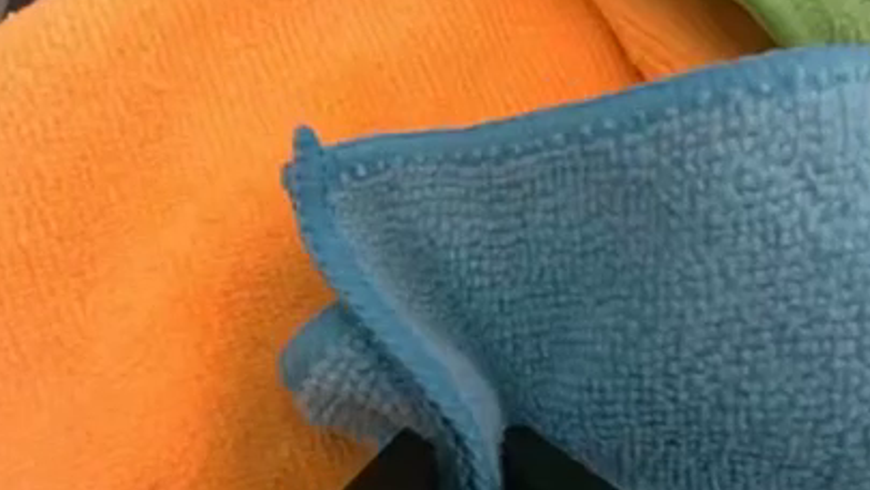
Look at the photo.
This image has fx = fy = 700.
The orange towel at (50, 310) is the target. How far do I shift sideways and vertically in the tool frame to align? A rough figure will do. The gripper should go 7cm to the left and 2cm up.
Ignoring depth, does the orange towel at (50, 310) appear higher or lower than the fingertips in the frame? In the frame, the orange towel at (50, 310) appears higher than the fingertips.
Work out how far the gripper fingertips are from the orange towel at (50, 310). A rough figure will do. Around 7cm, I'd say.
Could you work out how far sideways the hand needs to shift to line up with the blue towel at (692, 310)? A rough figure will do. 3cm to the right or so.
